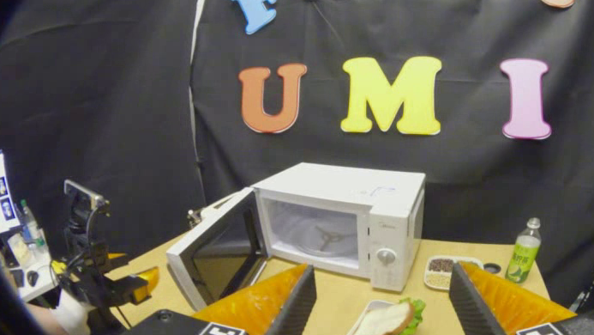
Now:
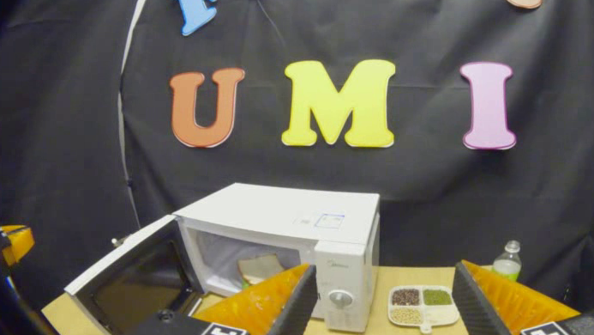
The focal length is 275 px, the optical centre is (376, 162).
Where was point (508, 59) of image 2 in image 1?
[544, 56]
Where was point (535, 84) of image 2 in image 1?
[569, 79]
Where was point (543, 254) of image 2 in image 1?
[573, 239]
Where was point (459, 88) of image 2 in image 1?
[499, 83]
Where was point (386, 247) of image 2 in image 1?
[428, 224]
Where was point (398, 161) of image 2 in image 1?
[444, 148]
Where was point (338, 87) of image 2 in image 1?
[390, 81]
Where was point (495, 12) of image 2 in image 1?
[530, 11]
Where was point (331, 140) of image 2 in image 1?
[384, 127]
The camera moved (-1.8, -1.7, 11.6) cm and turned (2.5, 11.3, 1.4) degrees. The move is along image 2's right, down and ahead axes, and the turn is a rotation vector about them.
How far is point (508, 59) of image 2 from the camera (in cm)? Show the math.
Match in image 1: (544, 56)
Lens distortion: too large to triangulate
Estimated depth: about 74.8 cm
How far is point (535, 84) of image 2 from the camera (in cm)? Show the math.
Match in image 1: (569, 79)
Lens distortion: too large to triangulate
Estimated depth: about 74.2 cm
